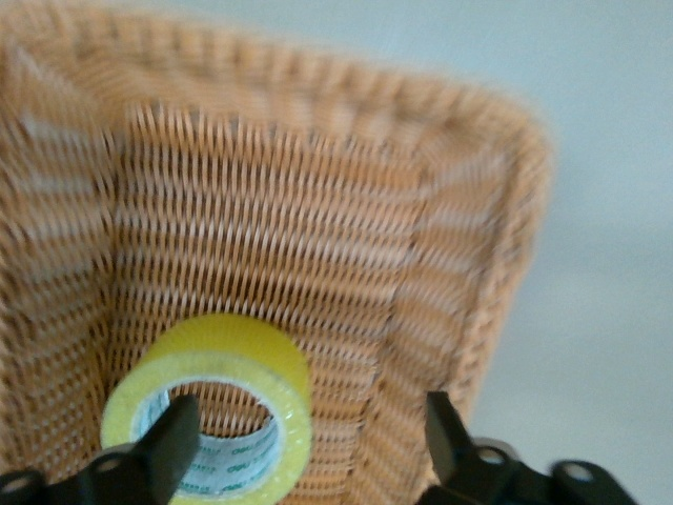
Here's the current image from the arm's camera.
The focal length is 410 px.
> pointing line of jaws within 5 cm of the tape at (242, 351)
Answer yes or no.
yes
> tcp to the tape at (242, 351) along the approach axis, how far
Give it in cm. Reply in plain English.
The axial distance from the jaws to the tape at (242, 351) is 4.5 cm.
